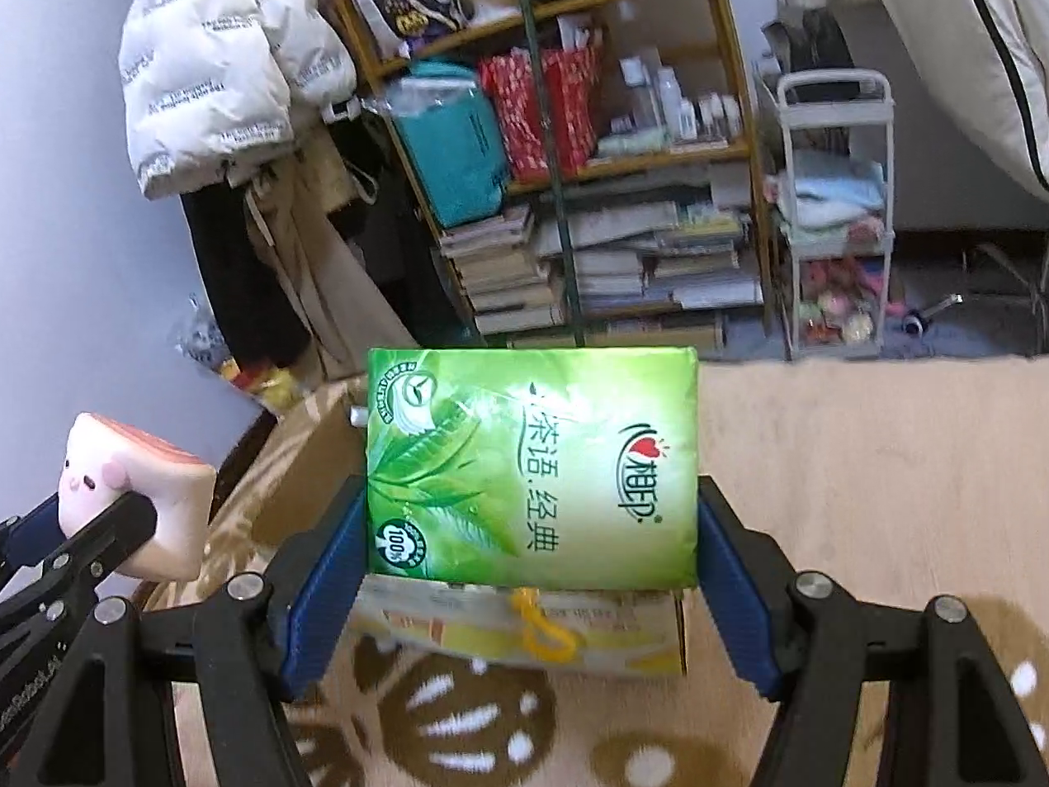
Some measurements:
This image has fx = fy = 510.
Any idea how far the yellow plastic clip at 553,642 is from the green tissue pack at 512,467?
162 millimeters

What width must the gripper clear to close on the green tissue pack at 512,467?
49 millimeters

what is distance of the yellow plastic clip at 553,642 to the camera
213 millimeters

